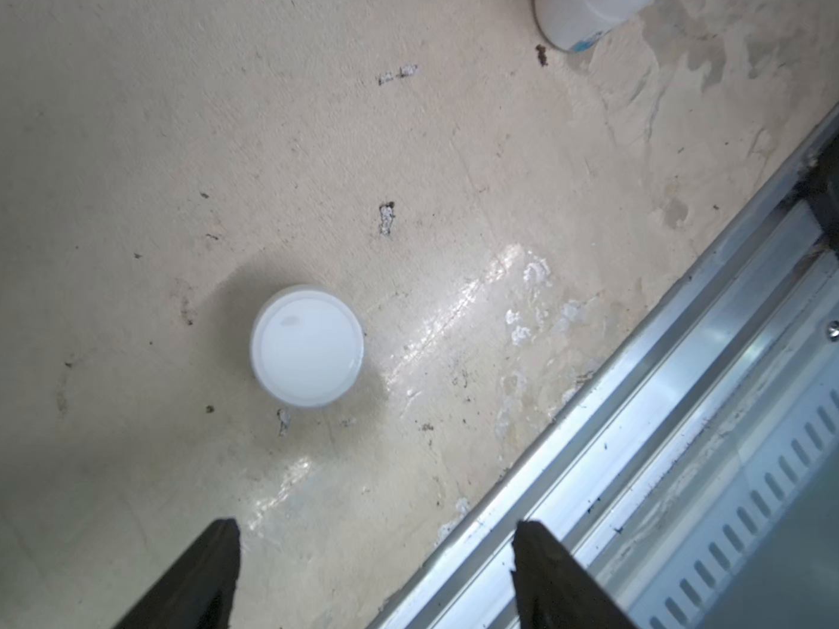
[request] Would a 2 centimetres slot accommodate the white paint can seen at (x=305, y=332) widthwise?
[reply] No
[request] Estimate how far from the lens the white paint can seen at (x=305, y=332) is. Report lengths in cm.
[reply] 11.2 centimetres, roughly.
